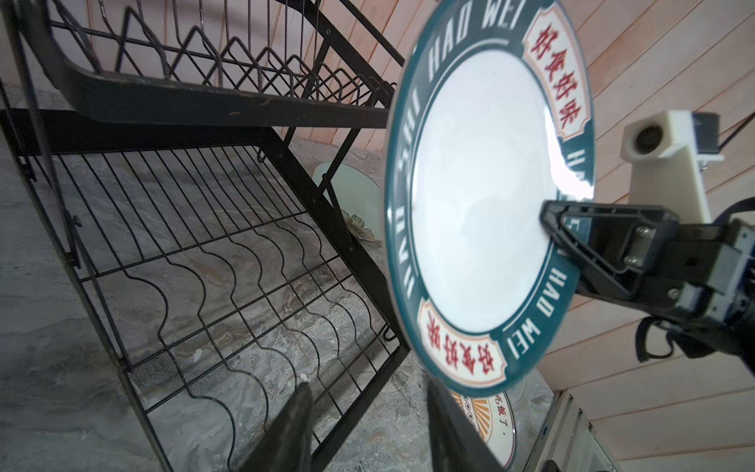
Relative to the gripper, where exactly is the plate located at (491, 135): left/right, above/below, ahead/behind? A rough figure will do.
Answer:
right 7 centimetres, up 7 centimetres and forward 10 centimetres
Fingertips to the dish rack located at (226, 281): how far? A rough figure will do.
Answer:
29 centimetres
